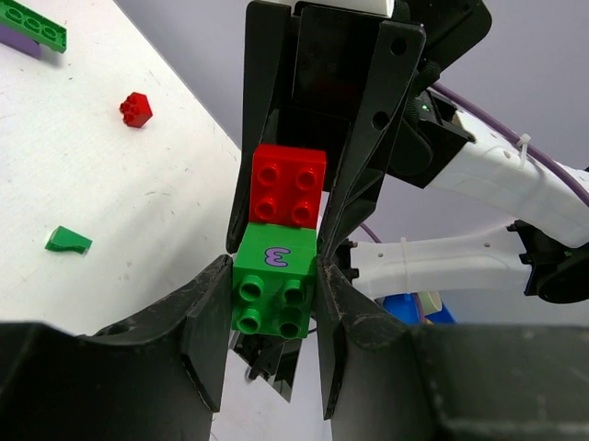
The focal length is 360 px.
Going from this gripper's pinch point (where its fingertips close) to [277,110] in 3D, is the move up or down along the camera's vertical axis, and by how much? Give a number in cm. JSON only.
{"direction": "up", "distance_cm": 7.4}

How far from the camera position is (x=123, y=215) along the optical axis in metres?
0.41

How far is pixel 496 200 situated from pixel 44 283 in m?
0.41

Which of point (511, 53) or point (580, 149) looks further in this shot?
point (580, 149)

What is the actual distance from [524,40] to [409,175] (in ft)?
1.28

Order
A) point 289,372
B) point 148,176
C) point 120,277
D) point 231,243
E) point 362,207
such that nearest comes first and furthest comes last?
point 231,243, point 362,207, point 120,277, point 148,176, point 289,372

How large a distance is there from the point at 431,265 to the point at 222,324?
0.36 m

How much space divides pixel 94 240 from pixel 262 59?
0.28 m

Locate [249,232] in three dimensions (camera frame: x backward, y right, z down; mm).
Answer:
(-156, -16, 4)

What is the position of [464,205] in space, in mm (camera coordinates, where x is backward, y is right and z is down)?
(-699, 344, -36)

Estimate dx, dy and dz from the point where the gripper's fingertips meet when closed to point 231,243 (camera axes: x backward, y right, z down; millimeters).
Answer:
(-38, -24, -7)

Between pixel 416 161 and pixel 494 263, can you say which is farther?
pixel 494 263

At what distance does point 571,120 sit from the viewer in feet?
1.85

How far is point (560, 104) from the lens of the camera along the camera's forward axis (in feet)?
1.82

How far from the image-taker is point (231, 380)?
424 mm

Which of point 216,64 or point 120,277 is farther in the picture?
point 216,64

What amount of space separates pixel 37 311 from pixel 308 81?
29.1 cm

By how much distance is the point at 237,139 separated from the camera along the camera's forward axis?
0.69 meters

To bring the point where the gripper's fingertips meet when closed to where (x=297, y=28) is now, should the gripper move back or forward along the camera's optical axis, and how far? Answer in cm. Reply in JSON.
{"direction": "forward", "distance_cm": 2.5}

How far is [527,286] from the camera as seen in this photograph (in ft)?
1.30

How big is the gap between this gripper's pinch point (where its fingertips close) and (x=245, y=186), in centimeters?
5.0

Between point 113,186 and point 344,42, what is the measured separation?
0.33 m

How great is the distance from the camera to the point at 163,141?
19.89 inches

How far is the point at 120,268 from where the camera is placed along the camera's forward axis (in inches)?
14.82

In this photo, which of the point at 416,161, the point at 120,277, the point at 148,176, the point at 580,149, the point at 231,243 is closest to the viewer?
the point at 231,243

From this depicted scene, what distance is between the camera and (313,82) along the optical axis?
184 mm

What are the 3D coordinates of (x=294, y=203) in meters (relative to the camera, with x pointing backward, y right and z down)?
(-0.161, 0.003, -0.009)
